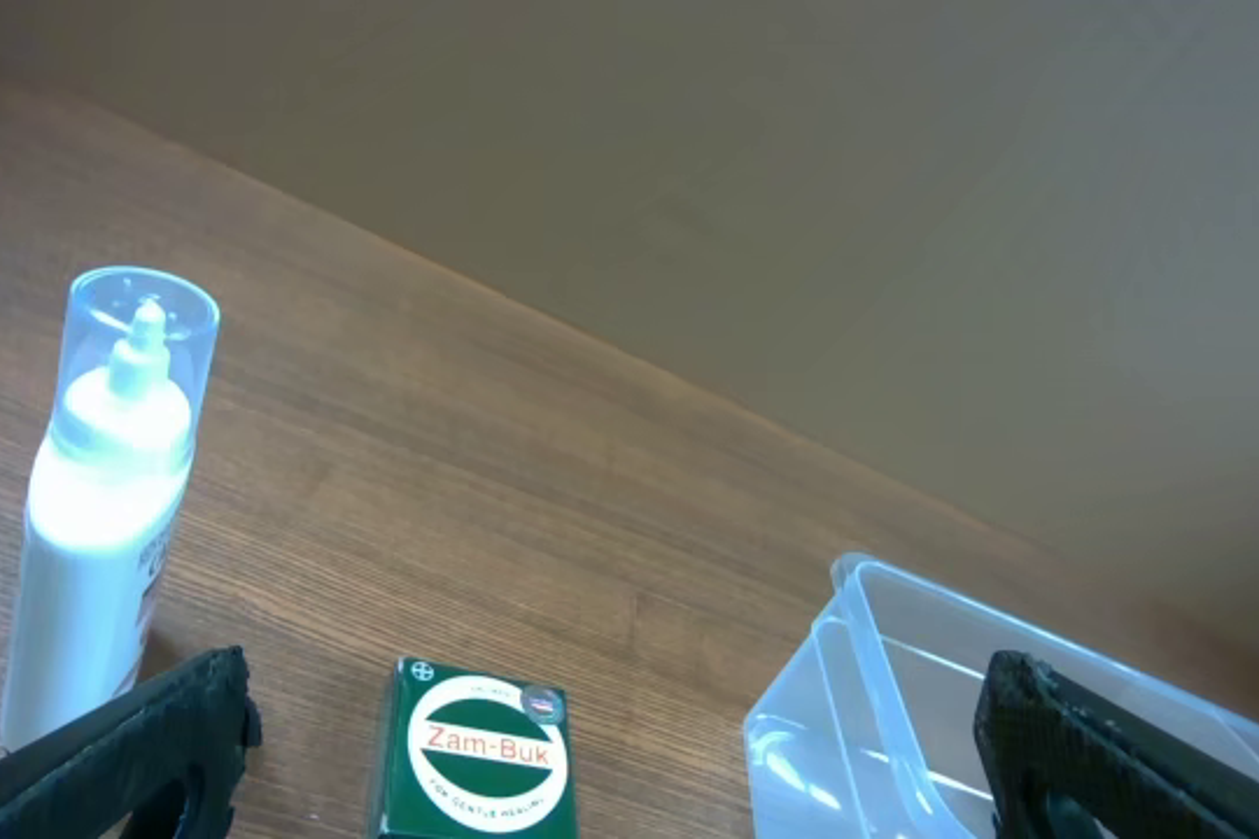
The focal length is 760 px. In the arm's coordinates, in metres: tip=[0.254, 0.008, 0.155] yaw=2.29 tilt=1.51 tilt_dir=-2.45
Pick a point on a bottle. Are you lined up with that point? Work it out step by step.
Bottle: at (113, 464)
Spot straight below the gripper: below the image
Offset right in the image ≈ -0.091 m
Offset up in the image ≈ 0.066 m
Image right, in the arm's axes = (cos(yaw), sin(yaw)) = (cos(2.29), sin(2.29)) = (-0.659, 0.752)
Image up, in the arm's axes = (-sin(yaw), cos(yaw)) = (-0.752, -0.659)
Move = offset right · image right + offset up · image up = -0.091 · (-0.659, 0.752) + 0.066 · (-0.752, -0.659) = (0.010, -0.112) m
New position = tip + move = (0.254, 0.008) + (0.010, -0.112) = (0.264, -0.104) m
Distance to move = √(0.010² + (-0.112)²) = 0.112 m
Lined up (within 0.02 m)? 0.112 ≥ 0.02, so no
